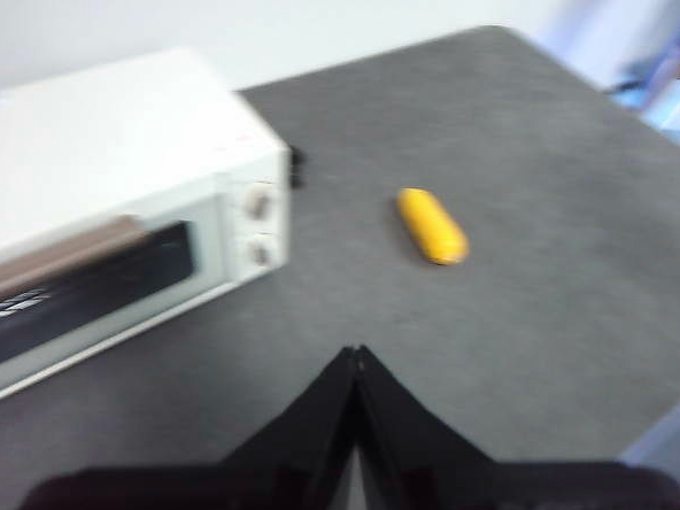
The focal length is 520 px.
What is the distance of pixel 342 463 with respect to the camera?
10.3cm

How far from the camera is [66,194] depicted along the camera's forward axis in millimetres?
423

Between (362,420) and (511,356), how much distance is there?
529 mm

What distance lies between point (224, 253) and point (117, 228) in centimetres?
13.6

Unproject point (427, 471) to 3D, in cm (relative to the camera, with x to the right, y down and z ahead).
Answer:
(1.0, 2.4, 5.8)

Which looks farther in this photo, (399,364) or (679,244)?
(679,244)

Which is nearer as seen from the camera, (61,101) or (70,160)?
(70,160)

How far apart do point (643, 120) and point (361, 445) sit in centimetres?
100.2

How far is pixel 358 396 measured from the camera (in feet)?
0.353

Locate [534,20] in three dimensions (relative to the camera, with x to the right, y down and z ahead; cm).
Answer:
(44.1, -53.2, 117.8)

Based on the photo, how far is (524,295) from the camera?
25.51 inches

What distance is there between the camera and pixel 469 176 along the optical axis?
78.7 cm

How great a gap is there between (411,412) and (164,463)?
1.531 feet

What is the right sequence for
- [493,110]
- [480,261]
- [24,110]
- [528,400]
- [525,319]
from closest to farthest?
[24,110] → [528,400] → [525,319] → [480,261] → [493,110]

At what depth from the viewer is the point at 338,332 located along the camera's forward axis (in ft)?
1.951

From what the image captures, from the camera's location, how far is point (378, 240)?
0.690 metres

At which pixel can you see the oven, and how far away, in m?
[117,236], 0.418 m

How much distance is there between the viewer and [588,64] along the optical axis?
4.668 feet
